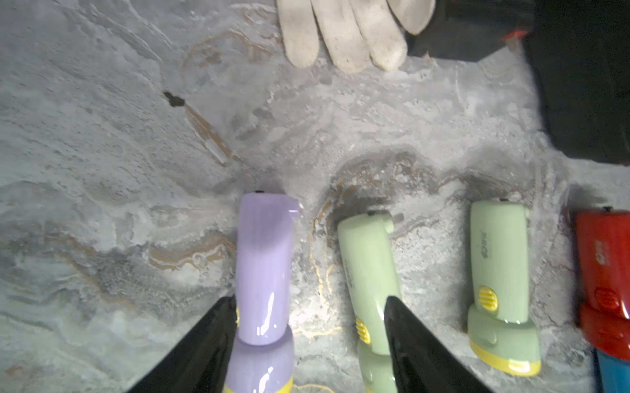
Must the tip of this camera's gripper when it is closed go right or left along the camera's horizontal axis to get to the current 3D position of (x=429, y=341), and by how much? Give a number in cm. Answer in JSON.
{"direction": "right", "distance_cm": 3.7}

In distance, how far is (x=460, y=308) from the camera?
20.4cm

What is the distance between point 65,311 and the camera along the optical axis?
0.492 ft

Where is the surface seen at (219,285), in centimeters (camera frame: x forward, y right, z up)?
(16.6, -6.9, -7.1)

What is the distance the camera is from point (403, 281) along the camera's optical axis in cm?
19.2

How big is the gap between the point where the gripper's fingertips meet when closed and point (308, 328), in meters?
0.101

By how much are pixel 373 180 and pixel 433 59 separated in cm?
11.2

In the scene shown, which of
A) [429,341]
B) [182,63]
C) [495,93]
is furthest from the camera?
[495,93]

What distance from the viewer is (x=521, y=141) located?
0.686ft

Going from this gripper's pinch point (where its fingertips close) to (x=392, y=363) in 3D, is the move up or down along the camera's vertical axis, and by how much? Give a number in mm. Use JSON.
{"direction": "down", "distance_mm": 18}

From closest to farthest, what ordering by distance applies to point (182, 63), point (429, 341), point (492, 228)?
point (429, 341) → point (182, 63) → point (492, 228)

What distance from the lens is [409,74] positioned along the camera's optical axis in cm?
18.6

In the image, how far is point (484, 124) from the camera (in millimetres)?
201

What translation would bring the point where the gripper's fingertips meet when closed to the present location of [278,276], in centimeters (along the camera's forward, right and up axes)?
(4.7, -2.1, -0.5)

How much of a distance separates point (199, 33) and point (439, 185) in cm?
22.2

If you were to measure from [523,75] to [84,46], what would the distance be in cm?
35.7

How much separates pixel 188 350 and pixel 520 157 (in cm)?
28.6

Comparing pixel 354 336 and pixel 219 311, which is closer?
pixel 219 311

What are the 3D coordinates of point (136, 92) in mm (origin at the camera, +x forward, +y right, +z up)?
(152, -121, 60)

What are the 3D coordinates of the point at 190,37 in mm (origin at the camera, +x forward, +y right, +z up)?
(157, -85, 99)

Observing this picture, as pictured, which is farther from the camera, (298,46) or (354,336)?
(354,336)

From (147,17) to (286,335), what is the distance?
225mm

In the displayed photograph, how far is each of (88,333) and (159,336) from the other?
0.149 feet

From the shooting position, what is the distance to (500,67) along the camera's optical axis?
0.202m

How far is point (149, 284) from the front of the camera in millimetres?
158

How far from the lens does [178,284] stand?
0.161 m
